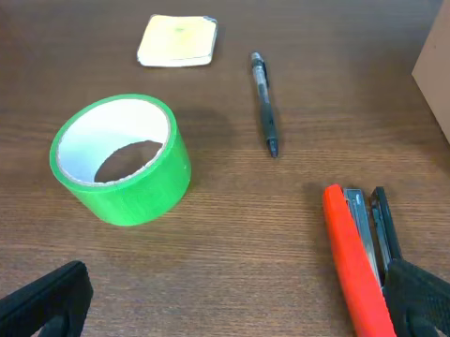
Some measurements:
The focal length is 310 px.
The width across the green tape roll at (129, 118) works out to 98 mm.
